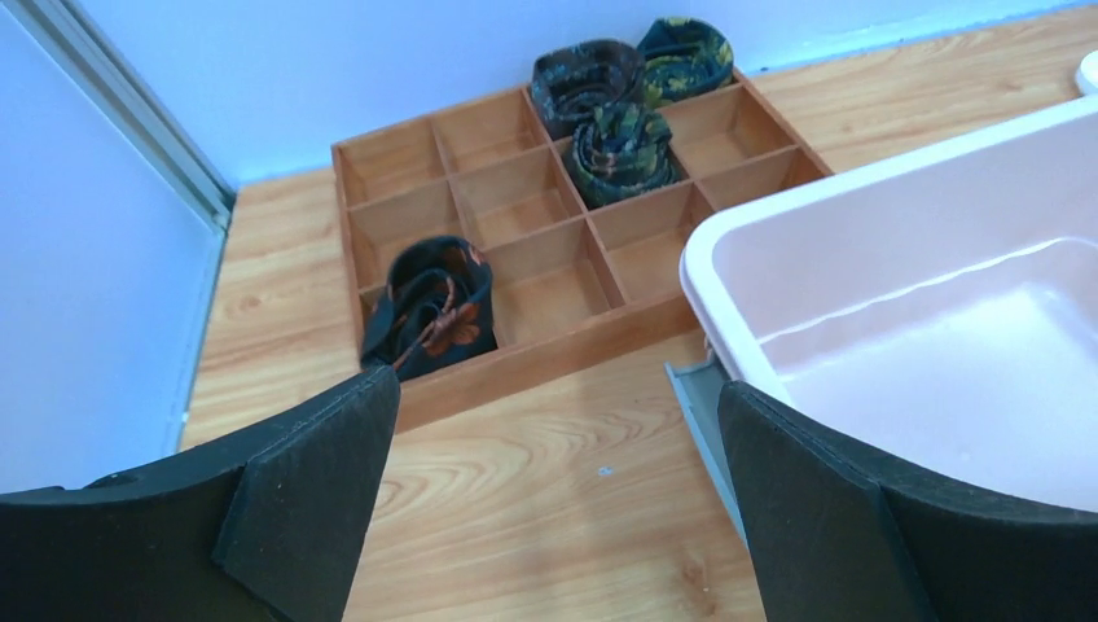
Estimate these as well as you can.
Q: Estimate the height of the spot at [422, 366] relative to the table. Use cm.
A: 5cm
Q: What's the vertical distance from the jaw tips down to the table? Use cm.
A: 20cm
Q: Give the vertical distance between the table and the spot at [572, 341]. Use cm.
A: 4cm
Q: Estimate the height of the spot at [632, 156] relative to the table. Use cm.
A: 6cm
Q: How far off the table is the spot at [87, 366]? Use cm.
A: 4cm
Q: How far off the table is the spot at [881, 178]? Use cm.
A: 14cm
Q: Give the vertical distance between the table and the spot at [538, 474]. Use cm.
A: 0cm
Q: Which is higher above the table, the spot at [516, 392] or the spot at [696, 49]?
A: The spot at [696, 49]
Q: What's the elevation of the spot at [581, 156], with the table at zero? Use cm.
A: 6cm
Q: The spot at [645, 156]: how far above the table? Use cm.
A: 6cm
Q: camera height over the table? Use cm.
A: 34cm
